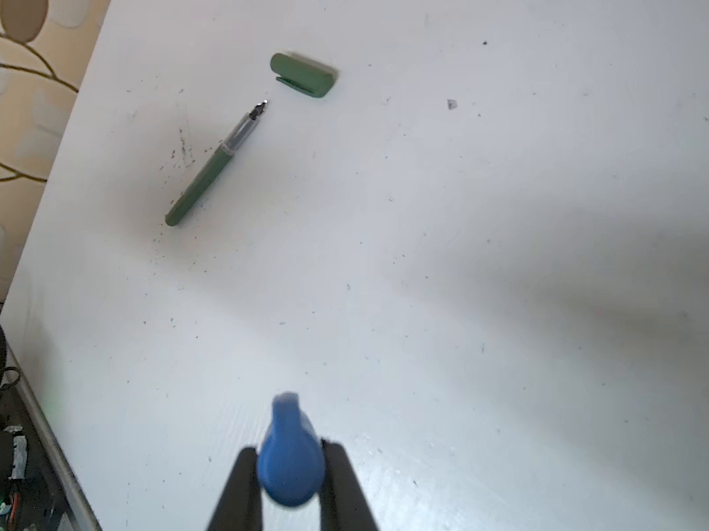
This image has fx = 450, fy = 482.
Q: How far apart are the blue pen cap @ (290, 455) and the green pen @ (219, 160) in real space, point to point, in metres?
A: It's about 0.266 metres.
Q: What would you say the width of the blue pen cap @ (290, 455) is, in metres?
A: I'd put it at 0.012 metres.
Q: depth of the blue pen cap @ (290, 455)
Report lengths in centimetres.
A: The blue pen cap @ (290, 455) sits about 8.1 centimetres away.
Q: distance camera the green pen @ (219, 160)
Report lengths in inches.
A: The depth is 13.0 inches.
